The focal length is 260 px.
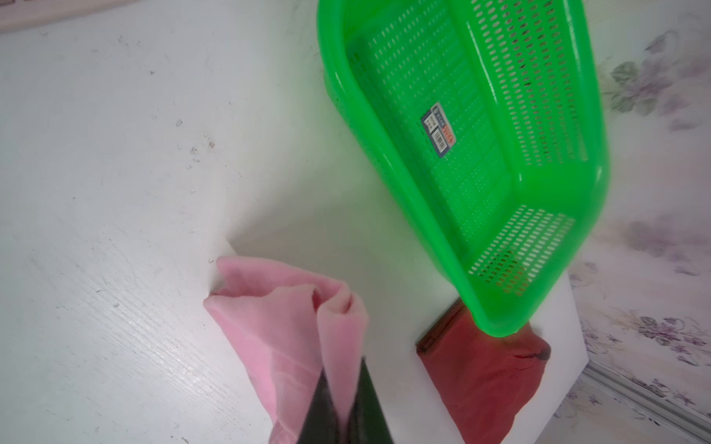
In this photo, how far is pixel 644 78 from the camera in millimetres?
325

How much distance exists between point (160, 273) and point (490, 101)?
420 mm

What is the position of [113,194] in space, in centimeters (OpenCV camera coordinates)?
(-19.0, -2.0, 19.9)

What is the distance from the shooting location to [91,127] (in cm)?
18.7

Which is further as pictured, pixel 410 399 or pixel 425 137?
pixel 410 399

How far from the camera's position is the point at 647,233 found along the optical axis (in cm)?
42.6

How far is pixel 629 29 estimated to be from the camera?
0.309 metres

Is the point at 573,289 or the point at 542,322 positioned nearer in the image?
the point at 542,322

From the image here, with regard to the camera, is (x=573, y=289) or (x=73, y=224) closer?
(x=73, y=224)

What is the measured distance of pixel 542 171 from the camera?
37.8cm

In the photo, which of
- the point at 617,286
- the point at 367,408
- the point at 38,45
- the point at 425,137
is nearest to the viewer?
the point at 367,408

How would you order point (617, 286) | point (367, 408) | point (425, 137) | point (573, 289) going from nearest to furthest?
point (367, 408), point (425, 137), point (617, 286), point (573, 289)

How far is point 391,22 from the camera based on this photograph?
0.280m

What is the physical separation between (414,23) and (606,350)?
797 mm

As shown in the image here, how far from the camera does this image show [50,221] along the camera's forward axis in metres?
0.185

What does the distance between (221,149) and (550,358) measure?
2.317 ft

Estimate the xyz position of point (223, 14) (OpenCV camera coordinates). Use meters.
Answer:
(-0.110, -0.161, 0.213)

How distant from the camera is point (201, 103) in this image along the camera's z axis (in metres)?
0.216

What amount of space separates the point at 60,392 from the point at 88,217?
0.137 meters

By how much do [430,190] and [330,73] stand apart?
20.9 centimetres

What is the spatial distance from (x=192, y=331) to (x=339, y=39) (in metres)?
0.260

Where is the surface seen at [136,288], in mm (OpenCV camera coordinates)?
(-185, 52, 216)

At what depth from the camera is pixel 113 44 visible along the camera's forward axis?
185 millimetres
